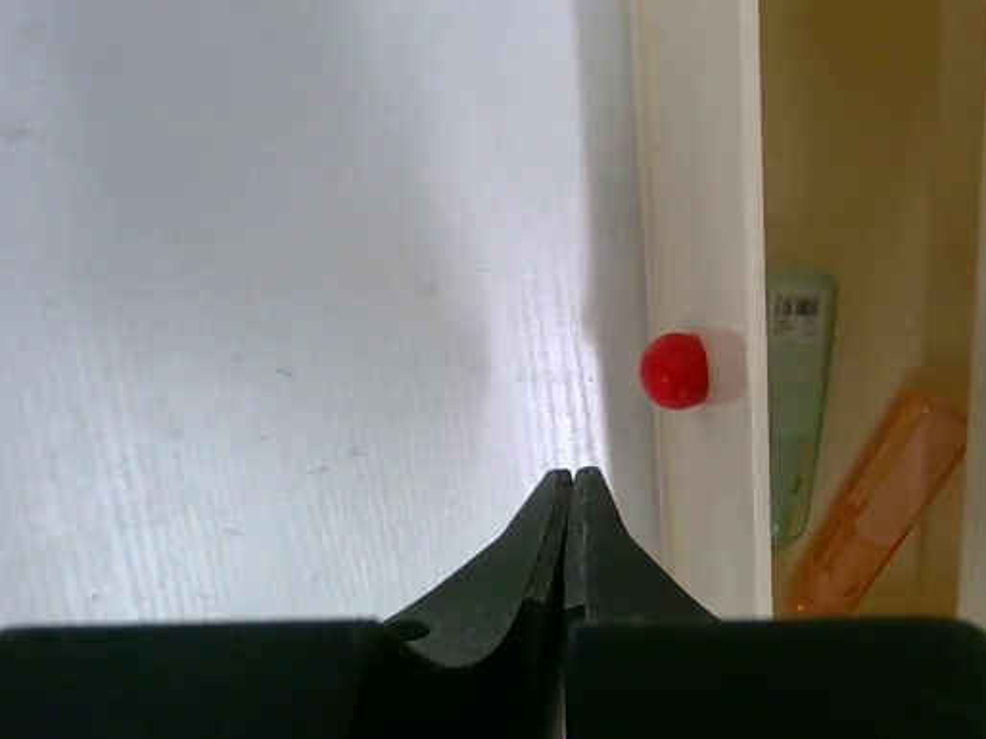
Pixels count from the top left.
Nudging the red knob so it sits further from the image's vertical centre line means moving it which way, left or right?
=> right
If a spotlight crossed the photo starting at the right edge, would it light the red knob before or after lighting the centre?
=> before
